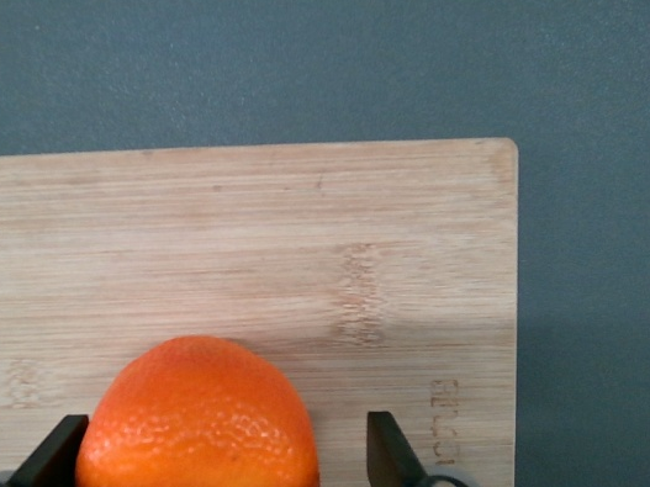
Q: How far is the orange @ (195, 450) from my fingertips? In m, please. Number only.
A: 0.051
